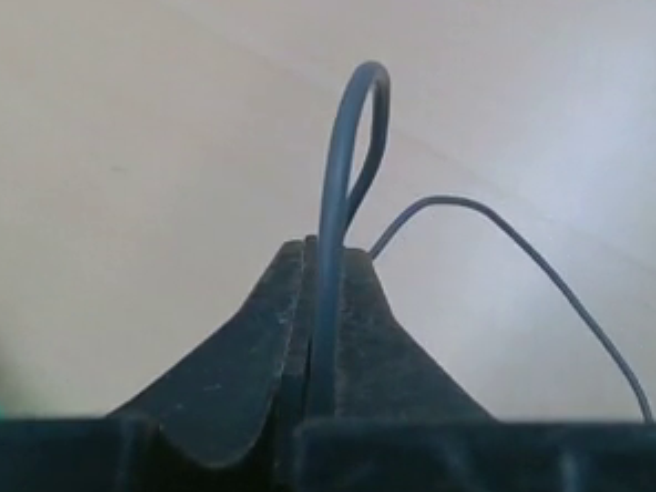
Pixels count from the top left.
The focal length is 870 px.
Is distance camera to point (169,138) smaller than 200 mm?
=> No
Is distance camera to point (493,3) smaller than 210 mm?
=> No
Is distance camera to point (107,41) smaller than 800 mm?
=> Yes
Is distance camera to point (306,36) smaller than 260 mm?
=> No
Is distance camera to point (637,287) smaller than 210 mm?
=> No
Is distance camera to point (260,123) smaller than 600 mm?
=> Yes
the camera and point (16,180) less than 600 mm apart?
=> Yes
